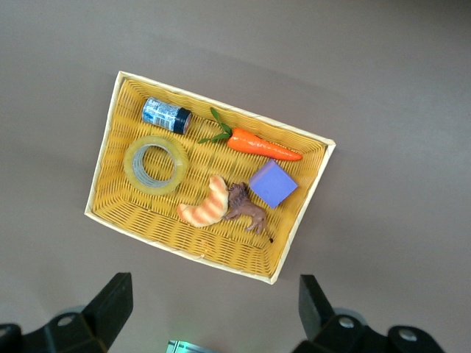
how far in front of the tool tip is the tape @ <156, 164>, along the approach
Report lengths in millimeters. Looking down the gripper's axis, the fingertips are behind the tape @ <156, 164> by 420 mm.
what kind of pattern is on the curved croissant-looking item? It has orange-tan and cream stripes running across it.
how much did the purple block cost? Can't tell from a photo.
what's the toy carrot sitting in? It's in the yellow woven basket.
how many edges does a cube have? A cube has 12 edges.
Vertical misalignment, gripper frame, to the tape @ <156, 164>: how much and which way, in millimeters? The TCP, moving up or down in the tool frame to center on the tape @ <156, 164>, needs to go 38 mm up.
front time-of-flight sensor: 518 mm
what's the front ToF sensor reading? The front time-of-flight sensor reads 518 mm.
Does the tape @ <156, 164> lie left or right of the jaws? To center on the tape @ <156, 164>, the arm must translate left.
